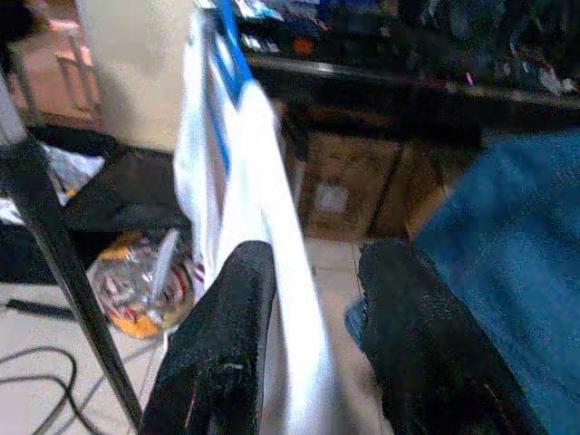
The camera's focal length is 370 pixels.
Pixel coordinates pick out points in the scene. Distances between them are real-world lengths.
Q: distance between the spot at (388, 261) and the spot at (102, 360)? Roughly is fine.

The direct distance between the spot at (388, 261) and the spot at (102, 360) works out to 44 centimeters.

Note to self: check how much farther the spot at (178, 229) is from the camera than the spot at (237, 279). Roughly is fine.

The depth gap between the spot at (237, 279) and the farther spot at (178, 229) is 82 centimeters.

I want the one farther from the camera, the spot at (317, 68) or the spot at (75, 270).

Comparing how far the spot at (317, 68) and the spot at (75, 270) are from the camera, the farther is the spot at (317, 68).

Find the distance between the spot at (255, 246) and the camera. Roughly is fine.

From the lens, the spot at (255, 246) is about 9 centimeters away.

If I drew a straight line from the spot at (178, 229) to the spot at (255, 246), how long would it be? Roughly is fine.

Straight-line distance, the spot at (178, 229) to the spot at (255, 246): 85 centimeters.

